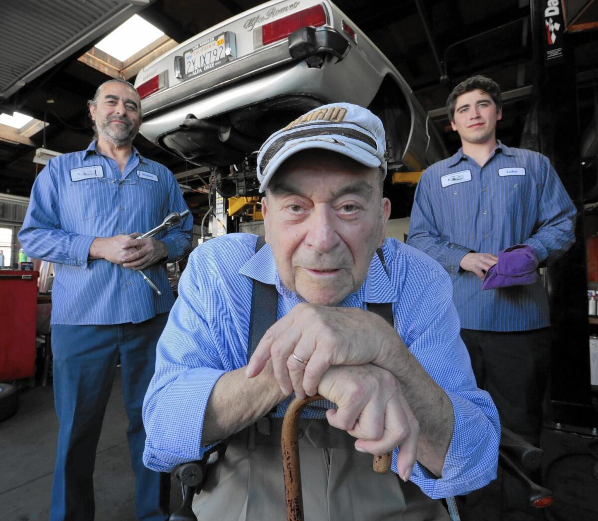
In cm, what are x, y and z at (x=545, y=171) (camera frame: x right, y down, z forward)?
(114, -41, 159)

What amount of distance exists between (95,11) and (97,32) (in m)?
0.23

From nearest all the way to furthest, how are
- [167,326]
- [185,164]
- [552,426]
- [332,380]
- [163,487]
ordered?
[332,380], [167,326], [163,487], [552,426], [185,164]

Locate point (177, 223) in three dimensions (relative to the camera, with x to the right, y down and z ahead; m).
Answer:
(-0.60, -0.19, 1.72)

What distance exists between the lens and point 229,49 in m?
1.99

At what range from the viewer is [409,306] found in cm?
87

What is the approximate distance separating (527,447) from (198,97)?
237 centimetres

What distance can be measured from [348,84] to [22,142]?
715 cm

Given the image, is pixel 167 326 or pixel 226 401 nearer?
pixel 226 401

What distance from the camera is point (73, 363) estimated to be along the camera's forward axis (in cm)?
140

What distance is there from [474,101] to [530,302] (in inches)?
38.0

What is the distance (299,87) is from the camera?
1907 millimetres

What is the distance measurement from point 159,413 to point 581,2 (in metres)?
2.75

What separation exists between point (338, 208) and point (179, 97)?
198 centimetres

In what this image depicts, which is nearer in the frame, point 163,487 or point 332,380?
point 332,380

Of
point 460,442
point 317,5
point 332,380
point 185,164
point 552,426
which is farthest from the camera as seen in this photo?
point 185,164

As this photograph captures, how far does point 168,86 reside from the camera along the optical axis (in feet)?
7.48

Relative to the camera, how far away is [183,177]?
274 inches

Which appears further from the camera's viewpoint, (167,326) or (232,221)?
(232,221)

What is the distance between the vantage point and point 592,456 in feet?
6.81

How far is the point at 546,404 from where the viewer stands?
2.63 m

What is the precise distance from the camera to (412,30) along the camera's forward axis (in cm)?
395

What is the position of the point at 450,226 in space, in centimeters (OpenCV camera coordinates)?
(74, -17, 169)
